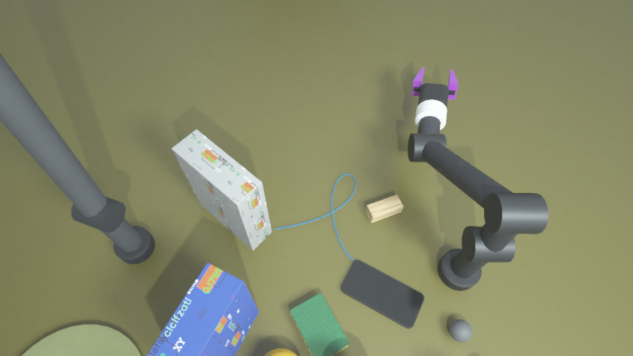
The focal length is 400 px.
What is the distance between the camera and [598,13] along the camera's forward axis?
48.05 inches

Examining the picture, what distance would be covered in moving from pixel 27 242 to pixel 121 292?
236 mm

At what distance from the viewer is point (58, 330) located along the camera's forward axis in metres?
0.712

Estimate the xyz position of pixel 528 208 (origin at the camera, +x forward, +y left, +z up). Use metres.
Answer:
(0.550, -0.295, -0.043)

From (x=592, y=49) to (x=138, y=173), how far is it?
127.4cm

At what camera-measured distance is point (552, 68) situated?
1.096 metres

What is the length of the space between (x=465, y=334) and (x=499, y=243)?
203mm

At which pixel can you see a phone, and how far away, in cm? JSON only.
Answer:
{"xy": [383, 294], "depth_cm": 76.8}

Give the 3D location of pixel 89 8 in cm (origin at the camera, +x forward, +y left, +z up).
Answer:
(117.9, 67.7, 50.4)

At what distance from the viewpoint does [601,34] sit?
3.840ft

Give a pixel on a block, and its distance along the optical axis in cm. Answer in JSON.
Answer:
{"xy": [383, 208], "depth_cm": 83.6}

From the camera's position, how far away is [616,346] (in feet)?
2.420

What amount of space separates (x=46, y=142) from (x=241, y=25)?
0.783 metres

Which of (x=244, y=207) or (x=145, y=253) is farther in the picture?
(x=145, y=253)

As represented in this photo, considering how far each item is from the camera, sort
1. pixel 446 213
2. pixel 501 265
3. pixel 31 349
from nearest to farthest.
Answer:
pixel 31 349
pixel 501 265
pixel 446 213

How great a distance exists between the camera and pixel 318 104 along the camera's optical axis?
101.4cm

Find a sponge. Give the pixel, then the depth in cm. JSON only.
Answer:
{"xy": [318, 327], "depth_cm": 71.7}

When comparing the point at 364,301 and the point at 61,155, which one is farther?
the point at 364,301

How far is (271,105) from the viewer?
3.309 feet

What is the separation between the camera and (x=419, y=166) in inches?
36.49
